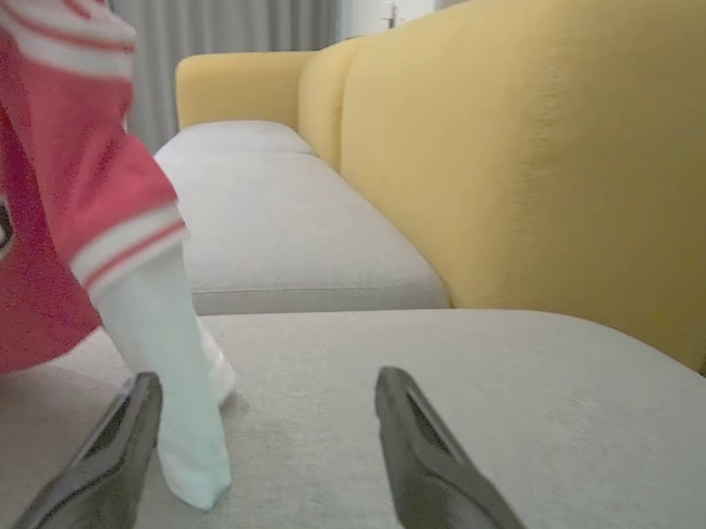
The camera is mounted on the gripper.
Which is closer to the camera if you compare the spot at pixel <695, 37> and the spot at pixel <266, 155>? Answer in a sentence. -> Of the spot at pixel <695, 37> and the spot at pixel <266, 155>, the one in front from the camera's view is the spot at pixel <695, 37>.
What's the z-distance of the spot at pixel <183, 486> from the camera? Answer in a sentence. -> From the lens, the spot at pixel <183, 486> is about 0.224 m away.
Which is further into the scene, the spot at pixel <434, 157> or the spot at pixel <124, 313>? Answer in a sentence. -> Measured from the camera, the farther of the spot at pixel <434, 157> and the spot at pixel <124, 313> is the spot at pixel <434, 157>.
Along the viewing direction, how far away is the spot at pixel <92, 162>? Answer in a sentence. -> The spot at pixel <92, 162> sits 0.192 m from the camera.
